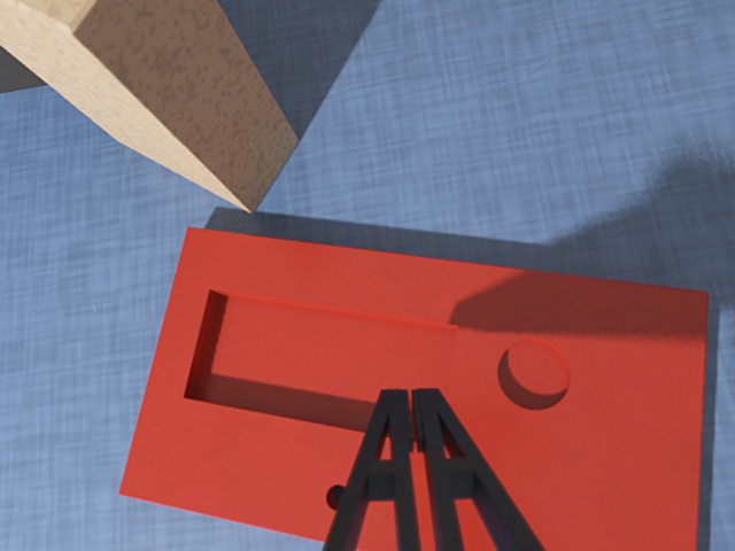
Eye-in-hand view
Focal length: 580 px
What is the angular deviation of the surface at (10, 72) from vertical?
0°.

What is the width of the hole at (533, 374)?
2 centimeters.

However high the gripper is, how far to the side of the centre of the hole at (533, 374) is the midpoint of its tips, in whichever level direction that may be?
3 centimeters.

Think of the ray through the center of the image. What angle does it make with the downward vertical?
17°.

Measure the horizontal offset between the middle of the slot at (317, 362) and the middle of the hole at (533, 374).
6 centimeters.

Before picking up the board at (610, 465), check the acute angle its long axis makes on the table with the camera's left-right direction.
10°.

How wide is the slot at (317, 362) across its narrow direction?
3 centimeters.

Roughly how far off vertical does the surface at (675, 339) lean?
90°.

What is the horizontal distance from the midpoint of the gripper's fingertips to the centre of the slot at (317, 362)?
3 centimeters.

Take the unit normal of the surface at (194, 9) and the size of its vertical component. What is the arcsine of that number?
0°.

